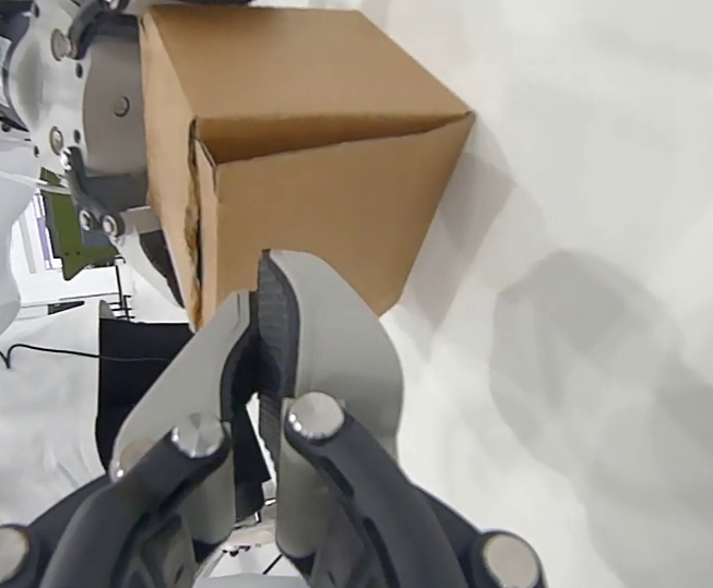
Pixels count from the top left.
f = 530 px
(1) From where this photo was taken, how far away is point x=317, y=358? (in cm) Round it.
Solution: Point x=317, y=358 sits about 9 cm away.
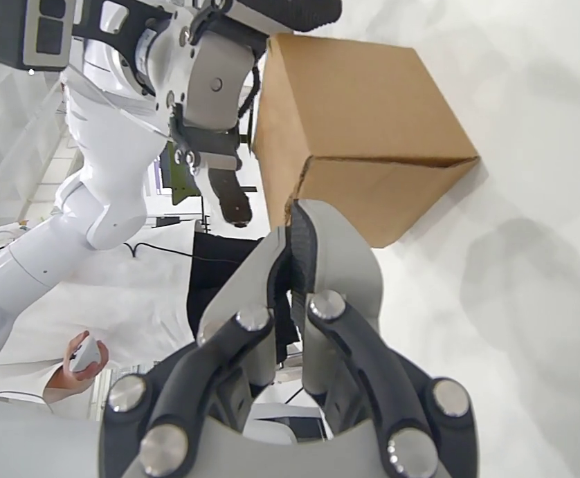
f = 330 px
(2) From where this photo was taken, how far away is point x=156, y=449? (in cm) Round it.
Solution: Point x=156, y=449 sits about 6 cm away.
